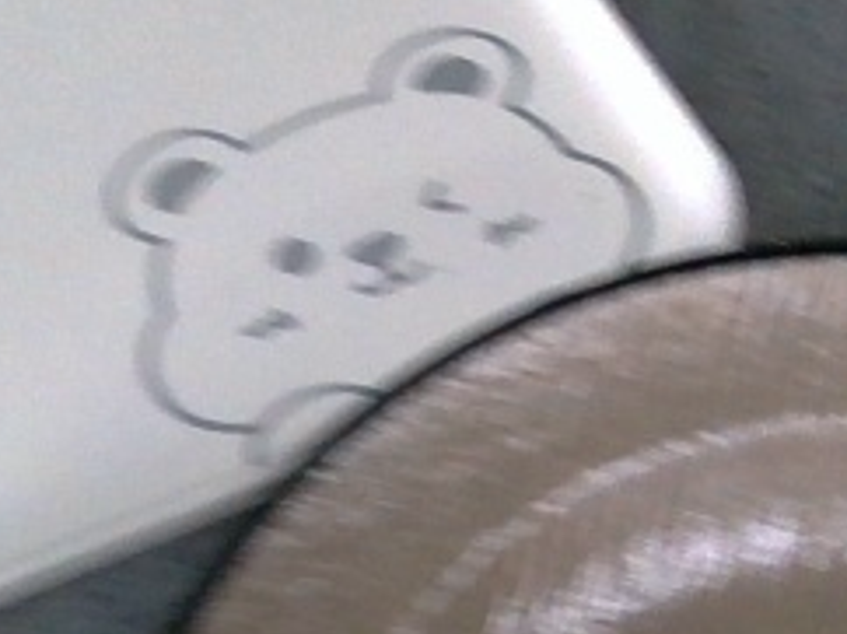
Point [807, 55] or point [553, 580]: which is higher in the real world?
Point [553, 580]
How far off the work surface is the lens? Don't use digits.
Nine inches
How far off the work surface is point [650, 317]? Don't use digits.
Two inches
